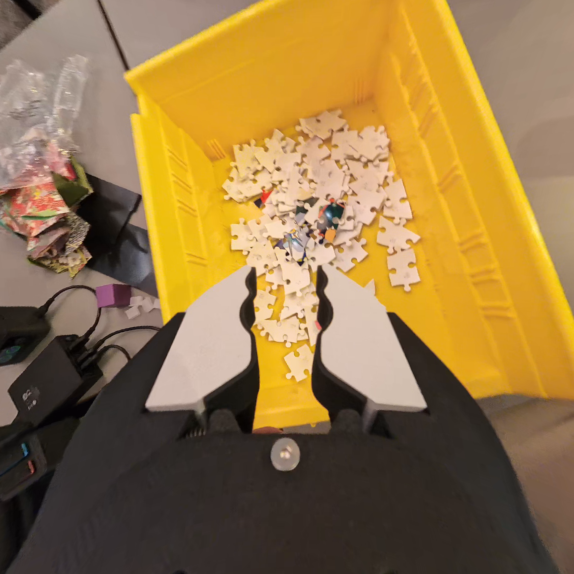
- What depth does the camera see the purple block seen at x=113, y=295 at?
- Close to 281 mm.
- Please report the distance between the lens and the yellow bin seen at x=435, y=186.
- 179 mm from the camera.
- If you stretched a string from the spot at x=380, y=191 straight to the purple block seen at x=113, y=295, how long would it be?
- Looks like 313 mm.
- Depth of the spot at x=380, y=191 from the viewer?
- It's about 229 mm away.
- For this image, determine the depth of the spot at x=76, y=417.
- About 309 mm from the camera.
